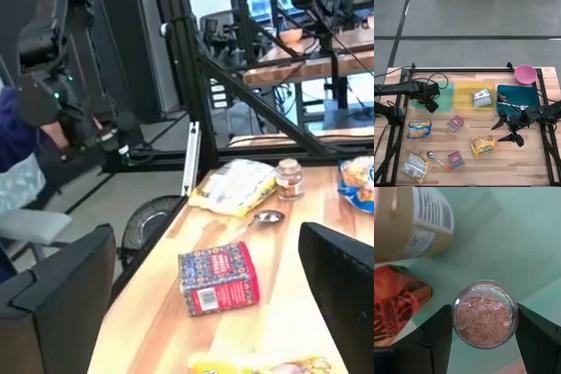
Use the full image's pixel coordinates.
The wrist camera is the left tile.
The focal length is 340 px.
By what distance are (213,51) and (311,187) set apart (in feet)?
5.229

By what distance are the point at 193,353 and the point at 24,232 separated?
2.139 feet

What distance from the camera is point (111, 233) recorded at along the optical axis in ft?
0.326

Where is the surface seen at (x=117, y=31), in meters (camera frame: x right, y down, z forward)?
(-0.717, -1.584, 3.415)

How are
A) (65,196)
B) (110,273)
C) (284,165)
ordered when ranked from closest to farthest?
(110,273)
(284,165)
(65,196)

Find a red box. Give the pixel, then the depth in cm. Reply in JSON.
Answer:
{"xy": [216, 280], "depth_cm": 35.5}

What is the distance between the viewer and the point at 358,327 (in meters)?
0.083

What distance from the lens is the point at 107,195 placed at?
2.882 meters

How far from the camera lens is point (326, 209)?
50.2 centimetres

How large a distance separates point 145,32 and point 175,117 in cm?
98.4

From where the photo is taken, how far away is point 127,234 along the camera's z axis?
53.72 inches

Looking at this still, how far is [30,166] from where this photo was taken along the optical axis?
106.25 inches

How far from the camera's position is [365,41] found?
1496 millimetres

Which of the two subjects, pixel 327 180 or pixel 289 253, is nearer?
pixel 289 253

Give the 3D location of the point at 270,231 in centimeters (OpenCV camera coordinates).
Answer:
(11.9, 6.3, 48.4)

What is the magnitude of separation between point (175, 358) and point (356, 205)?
0.310 metres

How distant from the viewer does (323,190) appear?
0.551 meters

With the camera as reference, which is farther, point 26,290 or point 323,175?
point 323,175
